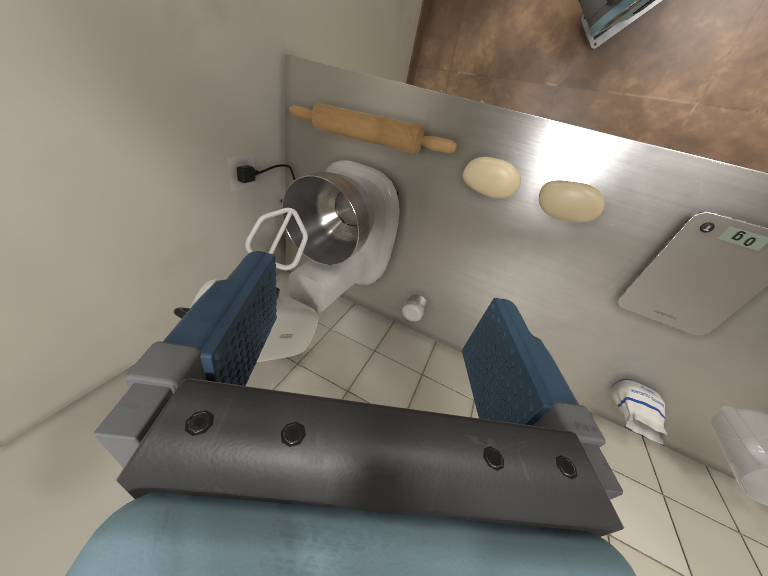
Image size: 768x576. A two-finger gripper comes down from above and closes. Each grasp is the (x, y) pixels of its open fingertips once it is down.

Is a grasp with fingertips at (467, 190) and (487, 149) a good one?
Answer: Yes

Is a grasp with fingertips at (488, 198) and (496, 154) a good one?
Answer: Yes

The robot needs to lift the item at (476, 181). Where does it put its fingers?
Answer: [[483, 197], [501, 154]]

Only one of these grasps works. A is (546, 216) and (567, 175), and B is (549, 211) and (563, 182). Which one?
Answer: A

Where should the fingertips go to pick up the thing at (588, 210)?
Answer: [[561, 222], [577, 176]]

